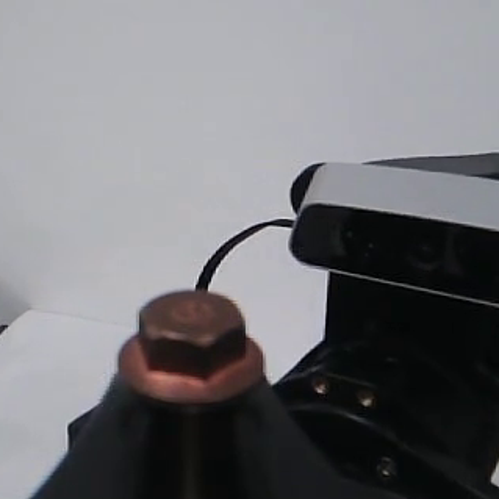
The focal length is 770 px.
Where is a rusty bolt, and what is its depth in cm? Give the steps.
Position in the image: (190, 355)
Endpoints: (191, 291), (191, 402)
Apparent size = 402 - 291 = 111 px
Real size ≈ 1.4 cm
Depth = focal length · real size / apparent size = 770 · 1.4 / 111 = 9.7 cm
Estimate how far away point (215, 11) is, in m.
0.769
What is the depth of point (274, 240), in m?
0.798
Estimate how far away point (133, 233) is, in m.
0.853
